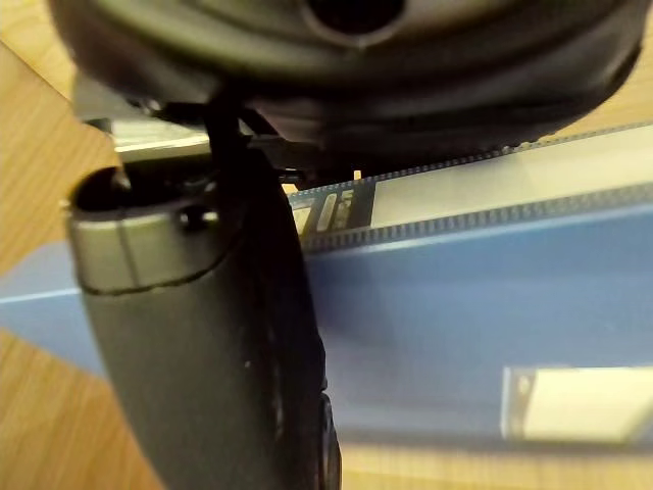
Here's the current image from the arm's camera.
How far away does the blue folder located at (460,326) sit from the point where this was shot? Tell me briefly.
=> Around 3.4 in.
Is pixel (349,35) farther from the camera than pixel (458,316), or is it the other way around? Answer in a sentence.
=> I think pixel (458,316).
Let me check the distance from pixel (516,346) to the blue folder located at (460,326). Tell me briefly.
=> 0.9 in
